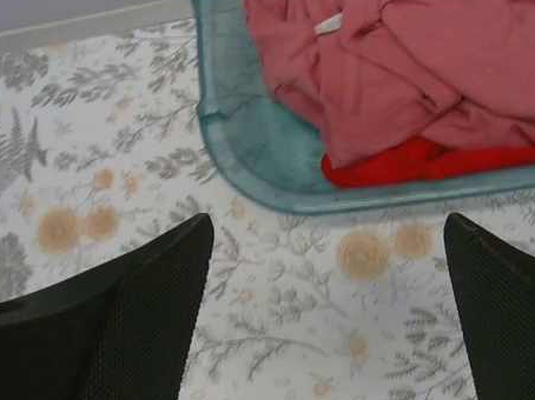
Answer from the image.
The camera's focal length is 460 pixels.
<question>Picture the gripper moving 10 centimeters forward the way it points: would its fingertips end up past the cloth at column 474, row 42?
A) Yes
B) No</question>
<answer>B</answer>
<question>which way from the jaws is the cloth at column 474, row 42 in the image, right or left?
A) left
B) right</question>
<answer>B</answer>
